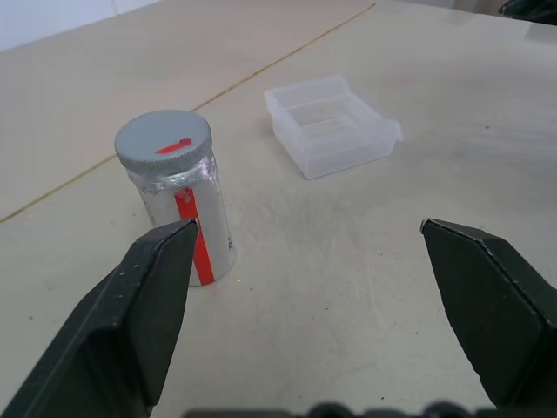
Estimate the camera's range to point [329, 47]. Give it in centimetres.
50
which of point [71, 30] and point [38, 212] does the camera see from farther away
point [71, 30]
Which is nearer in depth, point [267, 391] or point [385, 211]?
point [267, 391]
